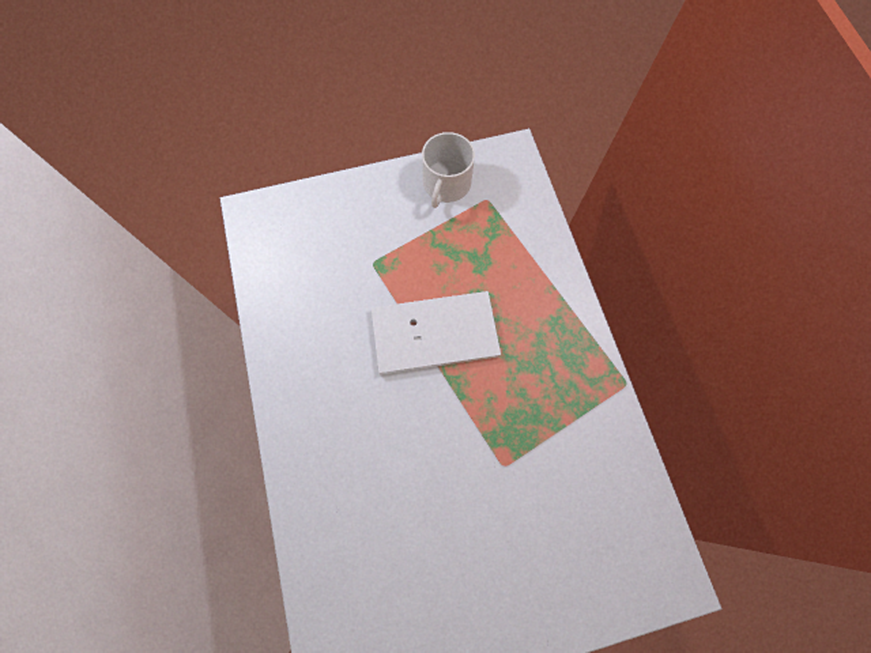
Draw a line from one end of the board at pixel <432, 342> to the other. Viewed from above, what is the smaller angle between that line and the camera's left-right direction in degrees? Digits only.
9
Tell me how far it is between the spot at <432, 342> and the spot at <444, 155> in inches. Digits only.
14
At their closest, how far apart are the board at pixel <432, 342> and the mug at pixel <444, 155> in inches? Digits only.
6
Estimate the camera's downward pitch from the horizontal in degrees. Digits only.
72
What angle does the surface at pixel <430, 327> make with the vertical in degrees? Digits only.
90
